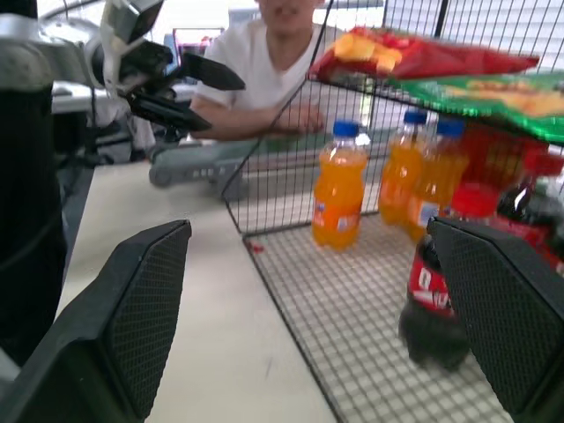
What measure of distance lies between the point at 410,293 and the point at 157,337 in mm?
254

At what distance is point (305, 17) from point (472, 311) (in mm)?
851

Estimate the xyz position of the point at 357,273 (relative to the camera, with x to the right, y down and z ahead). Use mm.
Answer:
(92, 77, 407)

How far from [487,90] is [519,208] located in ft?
0.457

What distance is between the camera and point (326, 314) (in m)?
0.350

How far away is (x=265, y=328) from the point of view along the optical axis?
332 mm

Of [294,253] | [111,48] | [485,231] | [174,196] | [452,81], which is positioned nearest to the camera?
[485,231]

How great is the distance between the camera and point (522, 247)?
0.241 feet

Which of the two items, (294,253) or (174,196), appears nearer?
(294,253)

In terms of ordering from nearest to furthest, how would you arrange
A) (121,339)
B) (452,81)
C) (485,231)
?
(121,339) → (485,231) → (452,81)

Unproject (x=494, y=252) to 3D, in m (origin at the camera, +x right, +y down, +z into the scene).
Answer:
(0.046, 0.010, 0.073)

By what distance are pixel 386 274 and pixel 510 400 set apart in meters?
0.350

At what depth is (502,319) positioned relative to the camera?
2.77 inches

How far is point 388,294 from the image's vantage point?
1.230 ft

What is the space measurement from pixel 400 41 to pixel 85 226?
0.466m

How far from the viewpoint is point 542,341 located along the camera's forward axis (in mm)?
61

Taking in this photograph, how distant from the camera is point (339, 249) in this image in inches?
17.50

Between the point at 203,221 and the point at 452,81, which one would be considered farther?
the point at 203,221

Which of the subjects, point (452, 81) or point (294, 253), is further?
point (294, 253)

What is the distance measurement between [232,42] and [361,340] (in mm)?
843

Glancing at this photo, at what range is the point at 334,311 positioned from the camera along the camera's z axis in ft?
1.158

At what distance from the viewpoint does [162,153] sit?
55.6 centimetres

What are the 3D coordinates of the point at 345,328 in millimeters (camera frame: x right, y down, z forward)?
(64, 116, 334)
